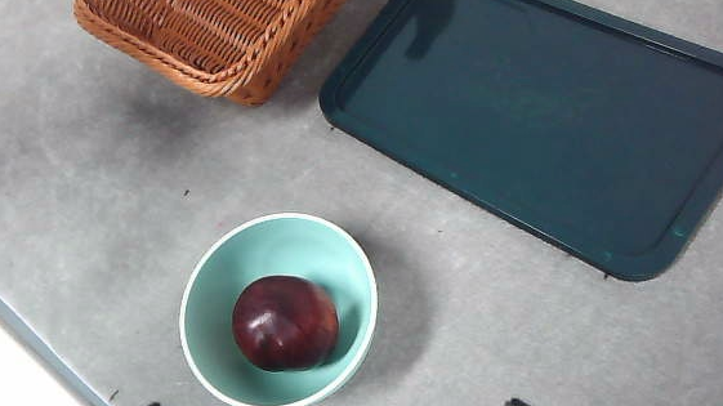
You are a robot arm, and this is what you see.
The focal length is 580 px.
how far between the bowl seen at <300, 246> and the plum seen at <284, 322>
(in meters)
0.068 m

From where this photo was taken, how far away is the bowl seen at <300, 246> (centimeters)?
37.6 cm

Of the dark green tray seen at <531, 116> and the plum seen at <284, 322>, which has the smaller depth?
the plum

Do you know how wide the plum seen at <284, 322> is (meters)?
0.064 m

